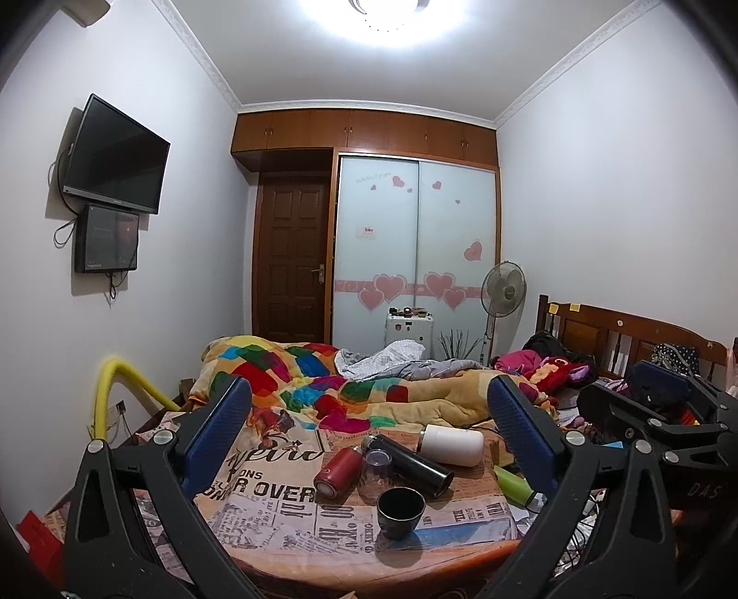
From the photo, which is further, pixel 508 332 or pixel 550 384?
pixel 508 332

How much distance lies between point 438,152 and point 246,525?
2.786 metres

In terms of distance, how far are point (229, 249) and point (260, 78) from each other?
1678 millimetres

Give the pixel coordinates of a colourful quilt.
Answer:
[323, 373]

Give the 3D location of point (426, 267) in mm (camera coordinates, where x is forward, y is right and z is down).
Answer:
(2467, 499, -260)

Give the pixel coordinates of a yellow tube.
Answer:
(101, 397)

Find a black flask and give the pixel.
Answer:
[408, 464]

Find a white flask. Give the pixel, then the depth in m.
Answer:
(451, 445), 0.517 m

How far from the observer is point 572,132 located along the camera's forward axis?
1.226m

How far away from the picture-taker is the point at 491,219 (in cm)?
244.7

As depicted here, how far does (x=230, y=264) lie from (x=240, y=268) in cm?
25.7

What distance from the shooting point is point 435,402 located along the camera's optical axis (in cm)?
91.5

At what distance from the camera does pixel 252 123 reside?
221.1cm

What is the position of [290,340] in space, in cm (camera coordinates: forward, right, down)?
(309.3, -89.7, 48.9)

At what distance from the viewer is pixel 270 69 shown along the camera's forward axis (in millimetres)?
1591

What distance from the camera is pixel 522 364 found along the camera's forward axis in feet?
4.566

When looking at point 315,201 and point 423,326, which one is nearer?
point 423,326

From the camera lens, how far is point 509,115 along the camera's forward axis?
199.6cm

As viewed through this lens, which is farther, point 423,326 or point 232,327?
point 232,327

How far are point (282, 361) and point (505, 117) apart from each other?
2.742 m

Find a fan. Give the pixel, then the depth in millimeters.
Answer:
(504, 291), 1956 millimeters

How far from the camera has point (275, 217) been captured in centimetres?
296.7

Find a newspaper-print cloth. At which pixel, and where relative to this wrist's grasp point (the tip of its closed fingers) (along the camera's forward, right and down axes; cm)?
[277,516], offset (24.2, -16.5, 35.8)
